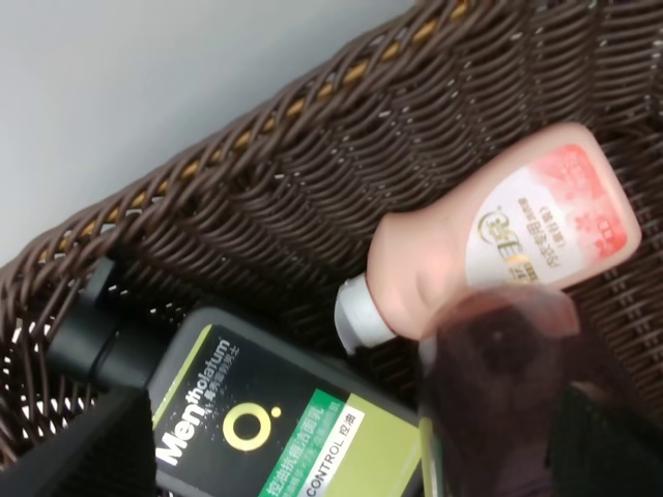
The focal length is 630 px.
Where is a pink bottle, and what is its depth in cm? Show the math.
Pixel: (497, 233)
Edges: (335, 319), (617, 178)
Apparent size = sqrt((617 - 335)^2 + (319 - 178)^2) = 315 px
Actual size ≈ 11.1 cm
Depth = focal length * actual size / apparent size = 630 * 11.1 / 315 = 22.2 cm
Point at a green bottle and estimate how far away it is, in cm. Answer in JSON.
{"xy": [260, 436], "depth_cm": 21.3}
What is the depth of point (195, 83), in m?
0.27
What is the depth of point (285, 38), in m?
0.27
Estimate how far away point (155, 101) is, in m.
0.27
